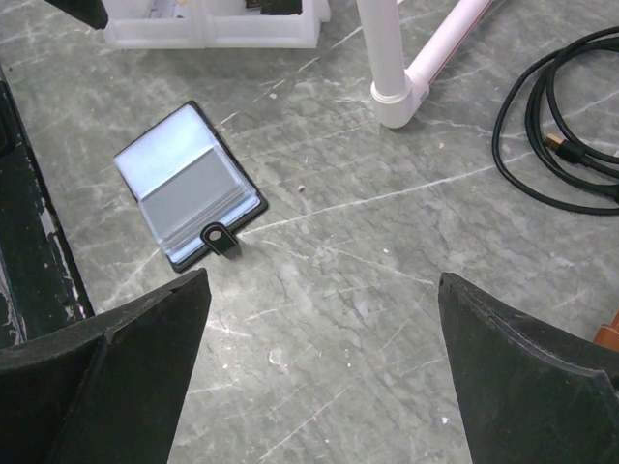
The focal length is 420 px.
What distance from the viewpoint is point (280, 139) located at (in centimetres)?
41.0

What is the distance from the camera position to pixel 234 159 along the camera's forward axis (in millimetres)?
413

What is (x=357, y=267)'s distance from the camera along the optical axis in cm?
34.8

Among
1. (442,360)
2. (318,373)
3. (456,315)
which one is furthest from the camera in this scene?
(318,373)

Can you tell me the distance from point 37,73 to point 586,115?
2.009 feet

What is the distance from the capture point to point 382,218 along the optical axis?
0.356 m

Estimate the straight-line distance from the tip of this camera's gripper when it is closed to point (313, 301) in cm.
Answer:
20.3

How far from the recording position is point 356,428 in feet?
1.012

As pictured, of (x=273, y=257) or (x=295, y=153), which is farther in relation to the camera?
(x=295, y=153)

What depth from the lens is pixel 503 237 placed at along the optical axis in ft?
1.066

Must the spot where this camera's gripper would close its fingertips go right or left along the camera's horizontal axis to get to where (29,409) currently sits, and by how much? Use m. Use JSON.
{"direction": "left", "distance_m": 0.047}

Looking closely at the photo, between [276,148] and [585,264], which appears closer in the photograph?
[585,264]

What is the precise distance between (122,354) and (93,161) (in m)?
0.428

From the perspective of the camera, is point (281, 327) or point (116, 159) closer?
point (281, 327)

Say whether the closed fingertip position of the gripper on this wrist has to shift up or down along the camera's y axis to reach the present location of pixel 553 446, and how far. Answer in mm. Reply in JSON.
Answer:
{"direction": "down", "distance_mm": 18}

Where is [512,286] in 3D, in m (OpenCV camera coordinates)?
(0.155, 0.042, 0.311)

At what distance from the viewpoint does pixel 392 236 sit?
0.349 meters

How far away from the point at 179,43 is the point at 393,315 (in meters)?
0.351

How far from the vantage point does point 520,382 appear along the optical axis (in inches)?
3.15

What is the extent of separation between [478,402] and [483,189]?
0.885 ft

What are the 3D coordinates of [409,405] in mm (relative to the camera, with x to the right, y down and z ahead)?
(74, 128, 304)

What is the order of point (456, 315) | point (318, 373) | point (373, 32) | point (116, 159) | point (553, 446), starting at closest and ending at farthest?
point (553, 446) → point (456, 315) → point (373, 32) → point (318, 373) → point (116, 159)

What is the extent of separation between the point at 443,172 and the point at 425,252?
74 mm

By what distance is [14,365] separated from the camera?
2.71 inches

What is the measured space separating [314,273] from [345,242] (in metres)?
0.037

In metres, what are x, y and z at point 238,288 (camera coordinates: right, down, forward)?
(-0.061, 0.049, 0.370)

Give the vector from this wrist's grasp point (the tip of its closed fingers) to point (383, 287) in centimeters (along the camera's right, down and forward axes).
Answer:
(5.6, 2.7, 18.8)
